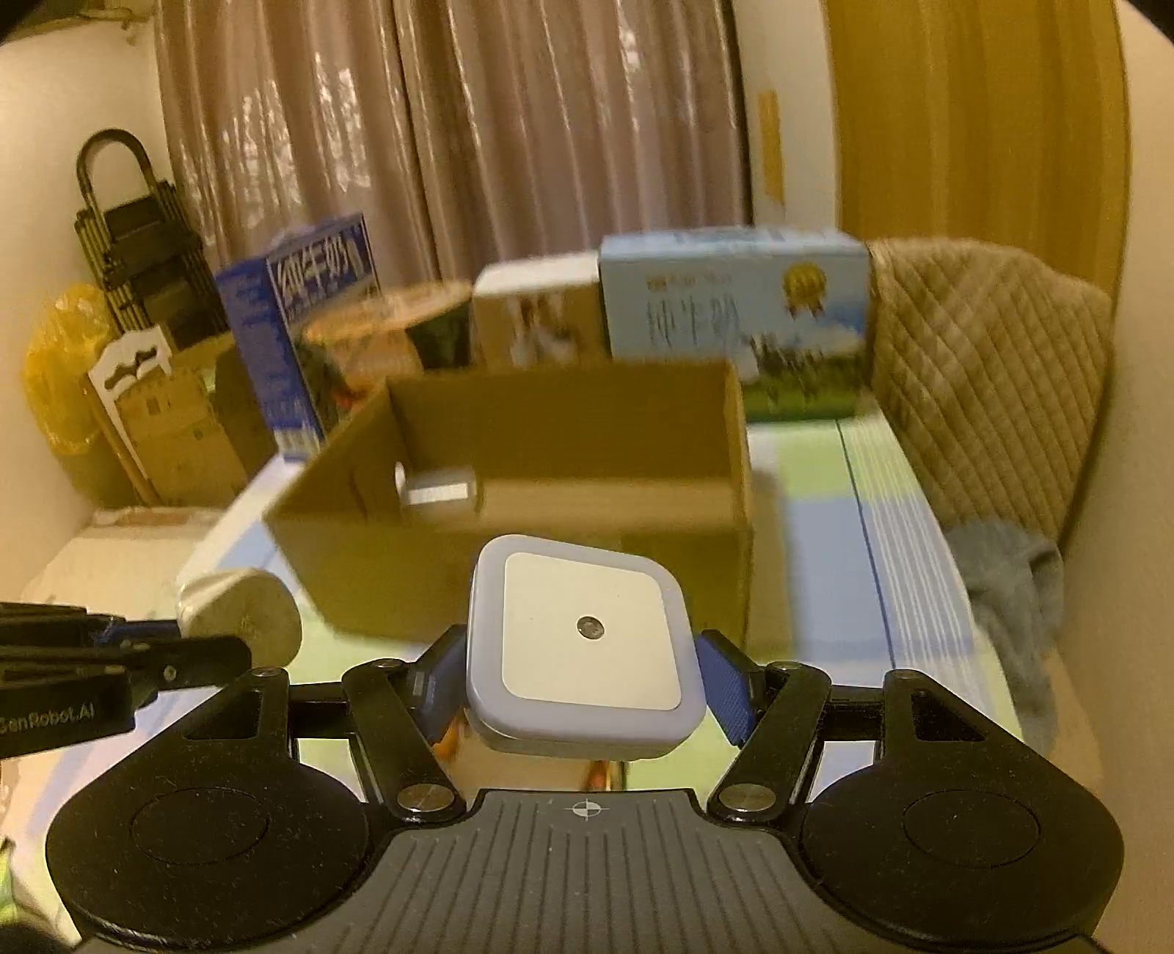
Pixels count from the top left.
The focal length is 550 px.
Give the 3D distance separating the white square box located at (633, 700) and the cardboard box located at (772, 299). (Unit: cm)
47.5
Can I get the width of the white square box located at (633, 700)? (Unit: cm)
5.2
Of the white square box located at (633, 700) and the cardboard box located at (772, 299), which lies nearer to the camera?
white square box
